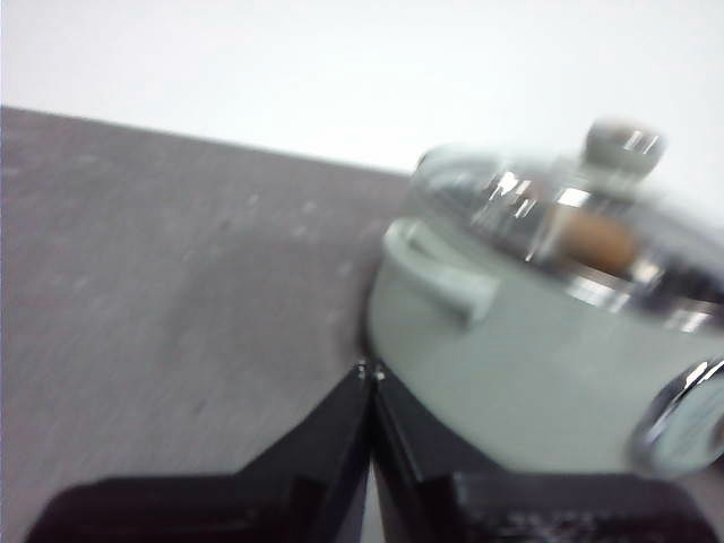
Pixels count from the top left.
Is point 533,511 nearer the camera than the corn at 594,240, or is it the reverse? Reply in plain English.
In the depth comparison of point 533,511 and the corn at 594,240, the closer one is point 533,511.
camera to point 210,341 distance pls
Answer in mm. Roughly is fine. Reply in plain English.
Along the camera's viewing axis, point 210,341 is 362 millimeters out.
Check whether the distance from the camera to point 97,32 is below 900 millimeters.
yes
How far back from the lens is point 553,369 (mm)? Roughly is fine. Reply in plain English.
The camera sees point 553,369 at a depth of 257 millimeters.
